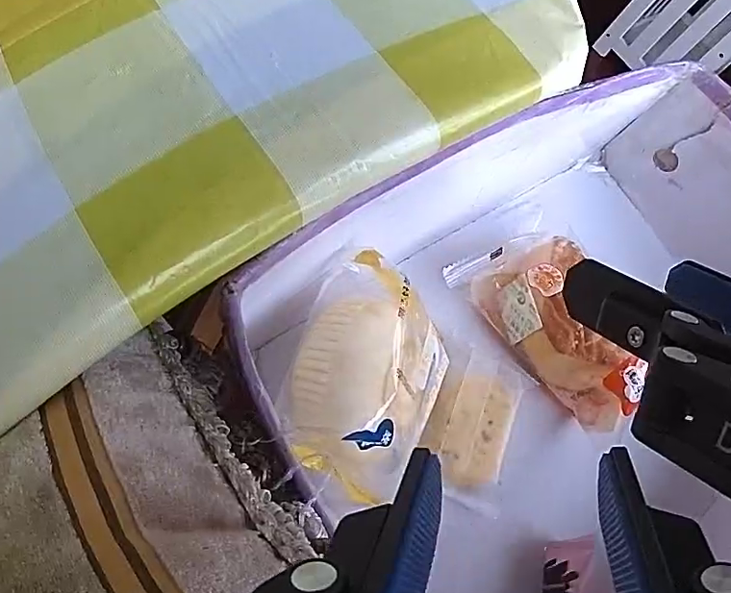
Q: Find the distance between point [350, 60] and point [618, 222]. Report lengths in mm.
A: 264
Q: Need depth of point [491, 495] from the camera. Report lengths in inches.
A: 11.5
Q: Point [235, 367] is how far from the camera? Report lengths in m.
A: 0.177
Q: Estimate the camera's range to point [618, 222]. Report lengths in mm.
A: 383
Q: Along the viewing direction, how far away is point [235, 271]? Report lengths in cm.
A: 18.6
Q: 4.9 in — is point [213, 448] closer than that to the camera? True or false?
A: False
